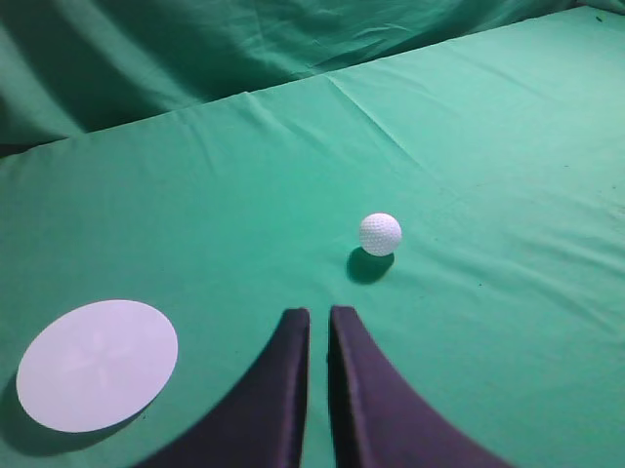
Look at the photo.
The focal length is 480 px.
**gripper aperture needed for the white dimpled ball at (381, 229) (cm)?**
3.8

